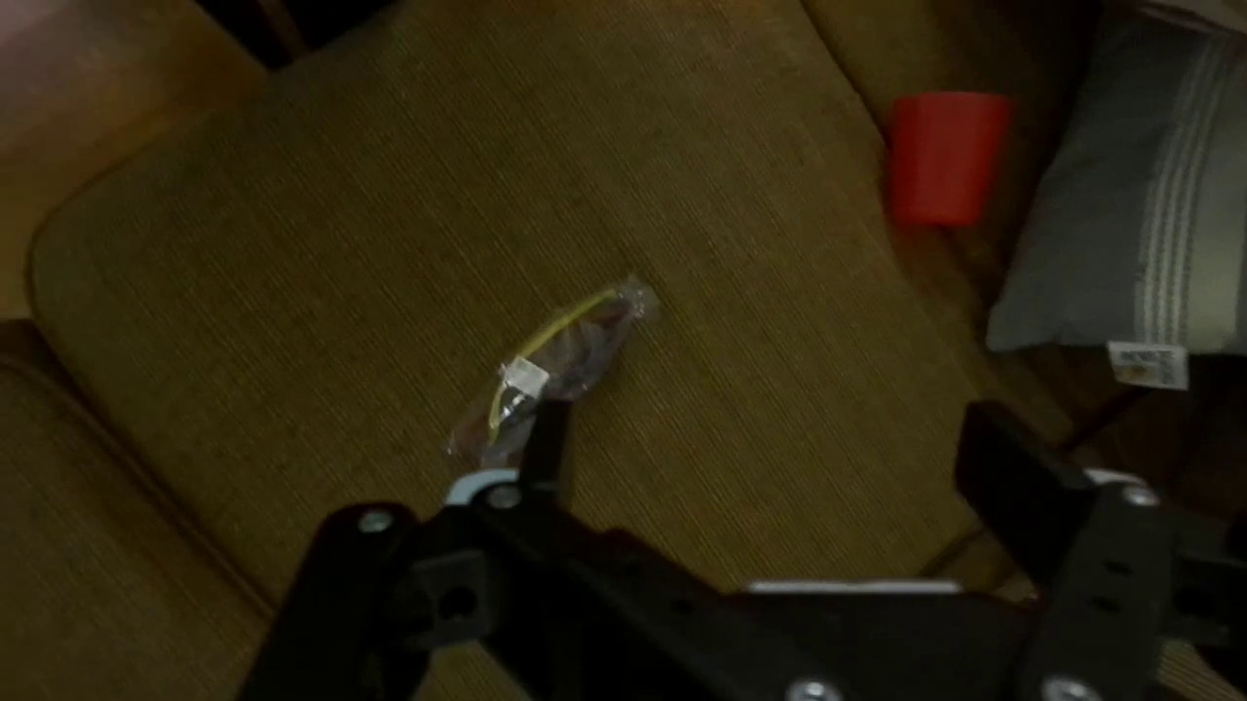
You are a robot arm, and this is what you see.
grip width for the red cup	3 inches
